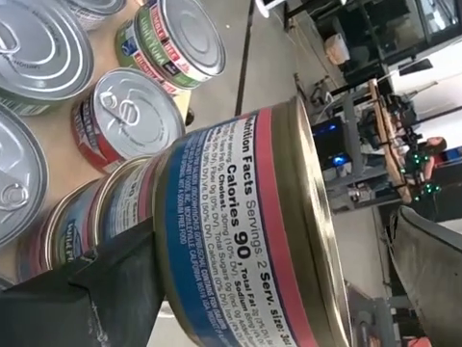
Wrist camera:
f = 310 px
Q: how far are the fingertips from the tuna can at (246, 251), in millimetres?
33
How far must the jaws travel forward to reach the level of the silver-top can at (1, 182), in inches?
1.8
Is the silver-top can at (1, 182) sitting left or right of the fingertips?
left
